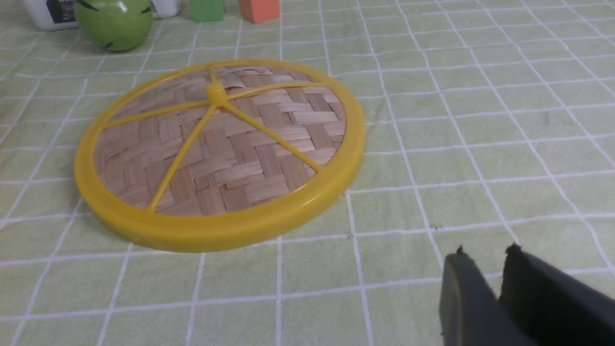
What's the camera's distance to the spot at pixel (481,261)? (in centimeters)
26.3 cm
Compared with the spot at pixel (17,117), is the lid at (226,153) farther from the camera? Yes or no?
no
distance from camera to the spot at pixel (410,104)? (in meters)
0.384 m
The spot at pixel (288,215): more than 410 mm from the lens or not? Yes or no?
no
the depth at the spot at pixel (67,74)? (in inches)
18.7 in
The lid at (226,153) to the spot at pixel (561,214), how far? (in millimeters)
228 mm
